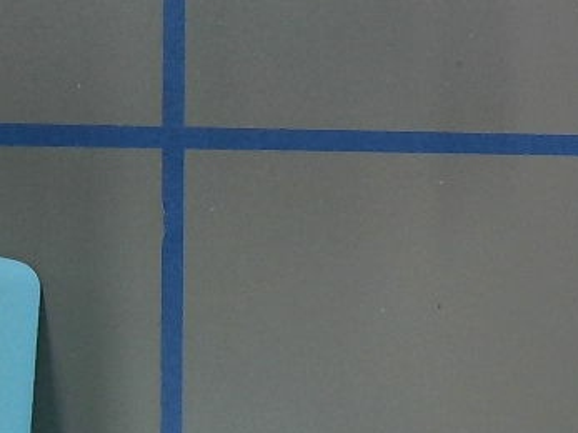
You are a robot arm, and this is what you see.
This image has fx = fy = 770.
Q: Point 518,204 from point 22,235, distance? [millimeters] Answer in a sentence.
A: From point 518,204 to point 22,235 it is 236 mm.
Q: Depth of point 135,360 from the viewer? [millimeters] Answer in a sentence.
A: The estimated depth of point 135,360 from the camera is 362 mm.
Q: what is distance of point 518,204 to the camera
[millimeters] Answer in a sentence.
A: From the viewpoint of this photo, point 518,204 is 371 mm away.
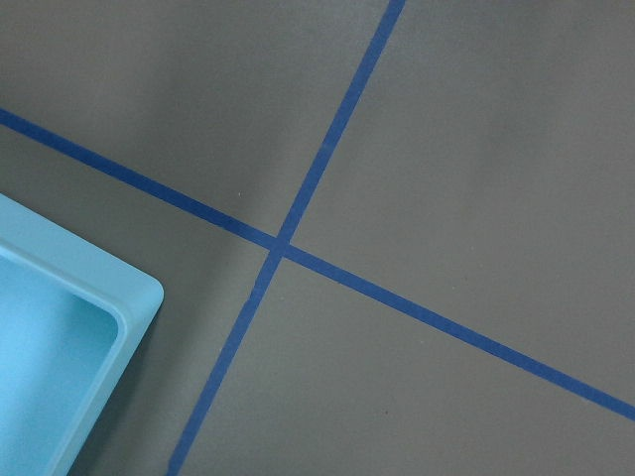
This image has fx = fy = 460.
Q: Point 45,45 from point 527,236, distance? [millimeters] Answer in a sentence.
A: From point 45,45 to point 527,236 it is 373 mm.
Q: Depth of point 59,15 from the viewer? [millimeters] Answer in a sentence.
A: The estimated depth of point 59,15 from the camera is 319 mm.
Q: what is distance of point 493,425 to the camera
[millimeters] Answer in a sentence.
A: From the viewpoint of this photo, point 493,425 is 349 mm away.
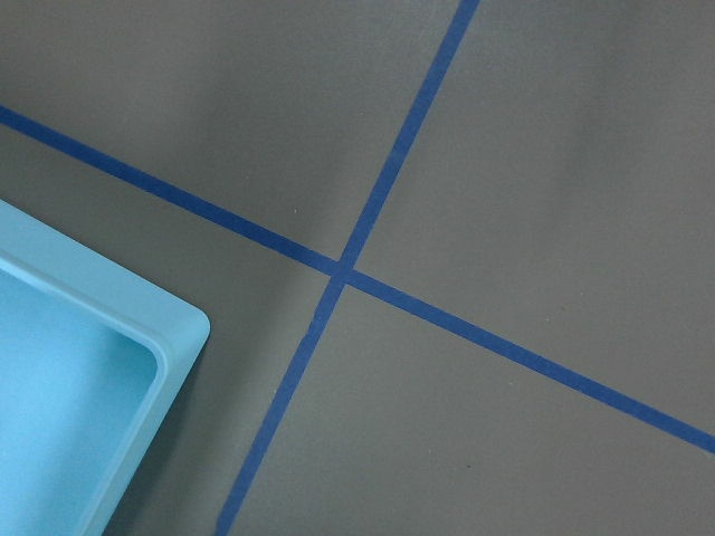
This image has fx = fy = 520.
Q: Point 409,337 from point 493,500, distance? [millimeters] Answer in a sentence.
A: From point 409,337 to point 493,500 it is 120 mm.
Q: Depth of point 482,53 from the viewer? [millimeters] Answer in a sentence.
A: The estimated depth of point 482,53 from the camera is 315 mm.
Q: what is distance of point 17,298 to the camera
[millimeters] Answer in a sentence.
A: From the viewpoint of this photo, point 17,298 is 323 mm away.
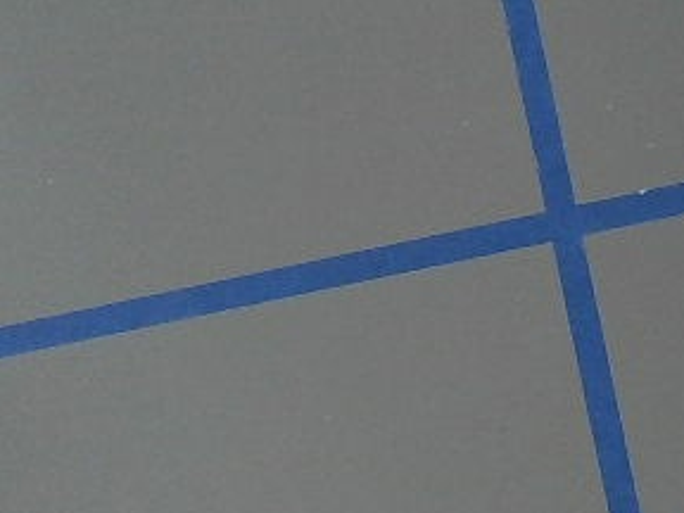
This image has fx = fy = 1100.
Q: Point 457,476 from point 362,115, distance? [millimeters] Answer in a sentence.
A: From point 457,476 to point 362,115 it is 122 mm.
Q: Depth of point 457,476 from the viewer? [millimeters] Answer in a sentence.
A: The estimated depth of point 457,476 from the camera is 353 mm.
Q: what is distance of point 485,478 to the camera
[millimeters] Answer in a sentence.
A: From the viewpoint of this photo, point 485,478 is 352 mm away.
